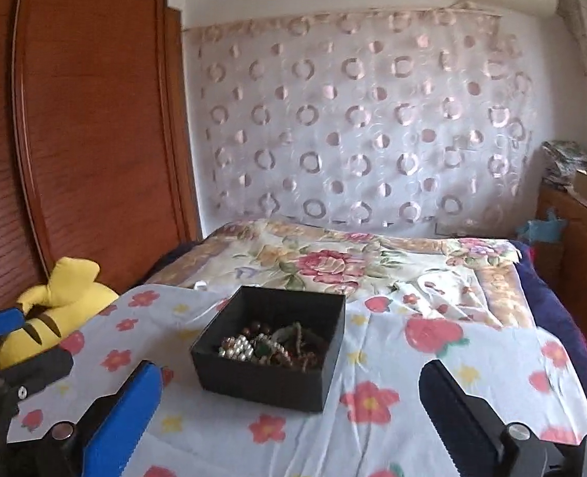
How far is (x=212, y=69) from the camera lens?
203.0 cm

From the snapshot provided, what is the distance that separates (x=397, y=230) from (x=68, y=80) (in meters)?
2.005

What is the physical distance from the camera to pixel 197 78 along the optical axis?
2.080 metres

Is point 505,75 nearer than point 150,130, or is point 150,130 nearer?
point 150,130

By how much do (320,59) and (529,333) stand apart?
6.511 ft

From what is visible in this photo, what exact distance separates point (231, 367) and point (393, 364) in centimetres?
17.1

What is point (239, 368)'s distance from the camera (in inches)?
10.20

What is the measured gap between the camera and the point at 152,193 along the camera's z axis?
1209 millimetres

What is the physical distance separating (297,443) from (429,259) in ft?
3.532

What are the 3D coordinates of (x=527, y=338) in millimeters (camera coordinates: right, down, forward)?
(299, 117, 310)

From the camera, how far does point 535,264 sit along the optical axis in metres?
1.365

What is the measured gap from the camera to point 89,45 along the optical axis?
0.762 metres

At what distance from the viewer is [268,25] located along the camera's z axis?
1.823 meters

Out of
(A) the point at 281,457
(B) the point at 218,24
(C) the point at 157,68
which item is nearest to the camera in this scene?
(A) the point at 281,457

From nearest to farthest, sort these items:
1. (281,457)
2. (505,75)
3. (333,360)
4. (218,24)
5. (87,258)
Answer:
(281,457) → (333,360) → (87,258) → (505,75) → (218,24)

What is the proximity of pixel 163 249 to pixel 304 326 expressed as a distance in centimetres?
108.8

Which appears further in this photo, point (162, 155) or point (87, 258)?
point (162, 155)

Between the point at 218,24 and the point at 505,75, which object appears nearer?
the point at 505,75

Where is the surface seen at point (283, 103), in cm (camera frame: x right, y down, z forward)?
(-6.3, -90.6, 200.4)

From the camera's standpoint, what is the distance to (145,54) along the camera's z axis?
104.0cm

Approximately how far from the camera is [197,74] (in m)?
2.068

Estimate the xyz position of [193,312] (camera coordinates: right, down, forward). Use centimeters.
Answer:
(-14.3, 10.4, 43.1)

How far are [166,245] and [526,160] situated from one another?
7.076ft
